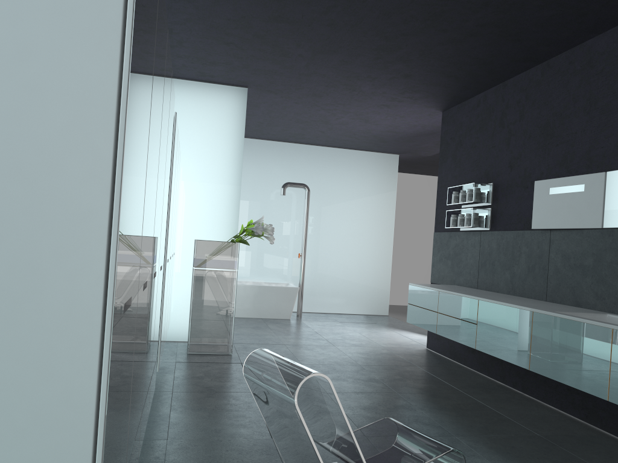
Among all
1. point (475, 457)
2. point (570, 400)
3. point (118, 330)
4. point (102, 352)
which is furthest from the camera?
point (570, 400)

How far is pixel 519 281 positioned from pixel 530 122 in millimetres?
1874

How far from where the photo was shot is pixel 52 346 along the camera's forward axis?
52.5 inches

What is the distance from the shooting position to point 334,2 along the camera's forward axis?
16.3 feet

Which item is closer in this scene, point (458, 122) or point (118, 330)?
point (118, 330)

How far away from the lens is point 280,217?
1189cm

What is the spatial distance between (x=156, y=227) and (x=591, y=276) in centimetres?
421

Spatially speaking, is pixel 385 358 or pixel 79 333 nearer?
pixel 79 333

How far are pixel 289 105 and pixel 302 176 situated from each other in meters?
3.34

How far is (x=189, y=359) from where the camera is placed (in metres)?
6.68

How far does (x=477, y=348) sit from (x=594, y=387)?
1.69m

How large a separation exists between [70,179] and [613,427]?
201 inches

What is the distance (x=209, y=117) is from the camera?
25.5 feet

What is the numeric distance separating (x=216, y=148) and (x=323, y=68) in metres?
2.00

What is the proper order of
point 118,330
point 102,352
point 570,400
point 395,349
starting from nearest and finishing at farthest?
1. point 102,352
2. point 118,330
3. point 570,400
4. point 395,349

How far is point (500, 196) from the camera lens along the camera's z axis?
6798 millimetres

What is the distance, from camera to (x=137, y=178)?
5.71 ft

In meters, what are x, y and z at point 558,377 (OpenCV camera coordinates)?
(2.07, 1.11, 4.44)

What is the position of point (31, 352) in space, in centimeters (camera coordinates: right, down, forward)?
(-69, 27, 132)

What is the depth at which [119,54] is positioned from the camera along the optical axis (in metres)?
1.36

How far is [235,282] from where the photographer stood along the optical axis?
709 centimetres

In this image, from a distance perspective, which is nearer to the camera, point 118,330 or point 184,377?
point 118,330

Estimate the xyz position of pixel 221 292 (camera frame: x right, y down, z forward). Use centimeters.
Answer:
(-116, 65, 705)
